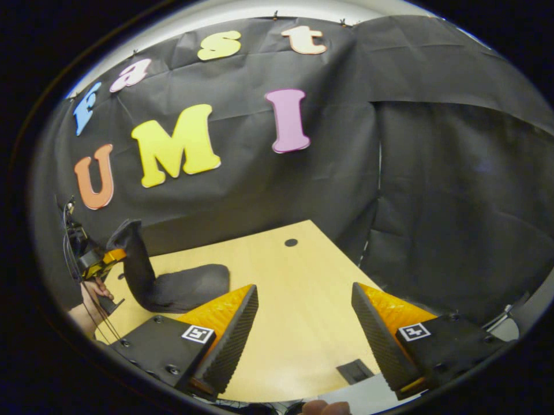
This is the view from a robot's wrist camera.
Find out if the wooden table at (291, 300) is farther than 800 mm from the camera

No.

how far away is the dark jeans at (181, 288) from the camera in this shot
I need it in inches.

19.5 in.

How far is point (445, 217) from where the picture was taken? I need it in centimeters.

57.6 cm.

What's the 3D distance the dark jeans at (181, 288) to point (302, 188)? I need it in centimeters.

68.0 cm.

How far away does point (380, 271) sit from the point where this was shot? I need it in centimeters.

98.9 cm.

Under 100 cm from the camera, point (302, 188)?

Yes.

